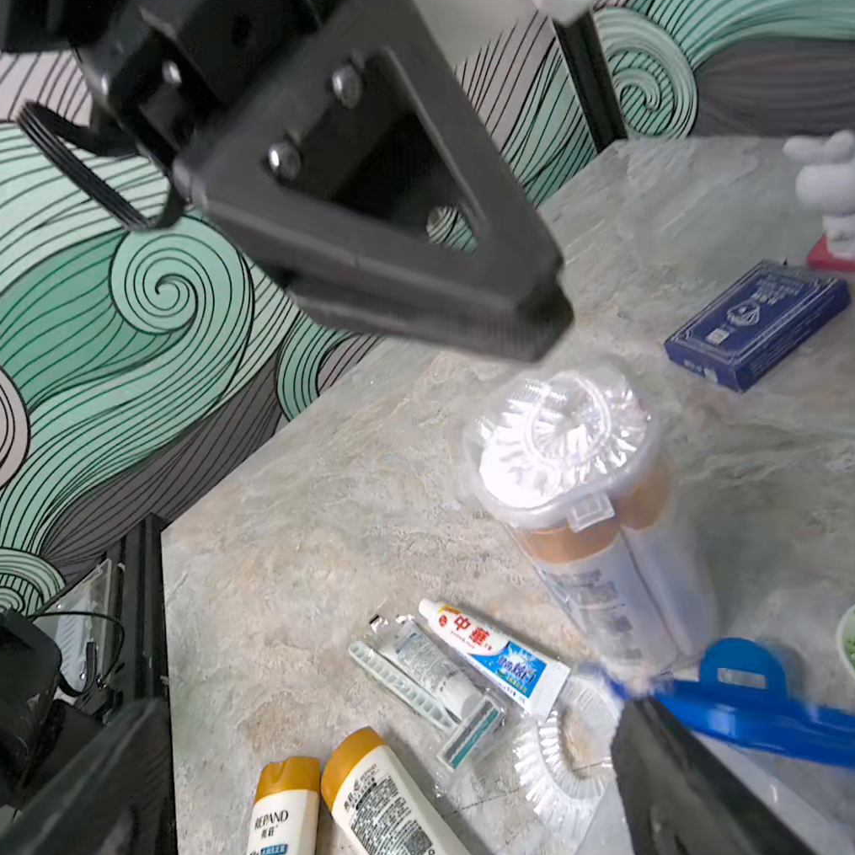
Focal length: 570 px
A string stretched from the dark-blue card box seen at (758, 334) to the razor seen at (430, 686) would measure twenty-nine centimetres.
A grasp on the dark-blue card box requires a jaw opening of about six centimetres.
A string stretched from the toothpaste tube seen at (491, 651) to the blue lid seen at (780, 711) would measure fourteen centimetres.
